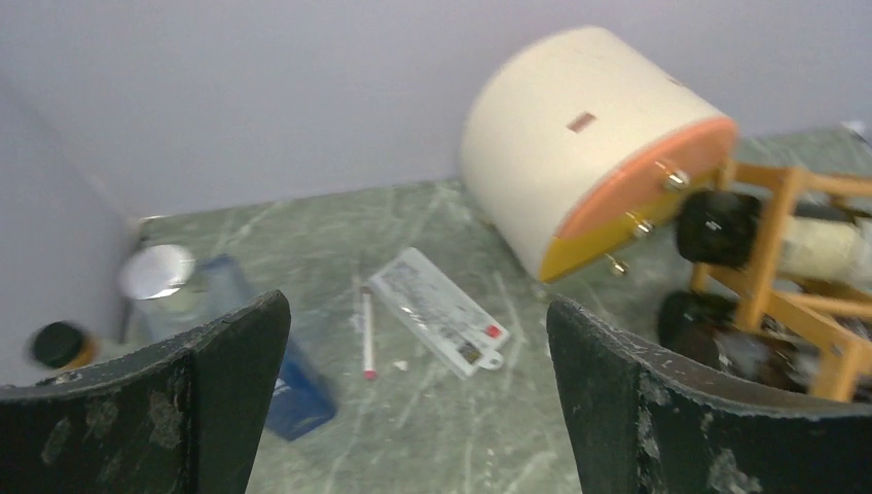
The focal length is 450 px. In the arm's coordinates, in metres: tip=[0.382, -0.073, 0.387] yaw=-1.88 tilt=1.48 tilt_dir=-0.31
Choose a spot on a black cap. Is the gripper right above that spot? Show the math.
Black cap: at (59, 340)
Going straight down, the gripper lands at: (425, 468)
Error right in the image ≈ -0.222 m
Error up in the image ≈ 0.035 m
Image right, in the arm's axes = (cos(yaw), sin(yaw)) = (cos(-1.88), sin(-1.88)) = (-0.304, -0.953)
Image up, in the arm's axes = (-sin(yaw), cos(yaw)) = (0.953, -0.304)
Move = error right * image right + error up * image up = -0.222 * (-0.304, -0.953) + 0.035 * (0.953, -0.304) = (0.101, 0.201) m
New position = tip + move = (0.382, -0.073) + (0.101, 0.201) = (0.483, 0.128) m
Distance to move = sqrt(0.101^2 + 0.201^2) = 0.225 m
Lined up (within 0.02 m)? 0.225 >= 0.02, so no
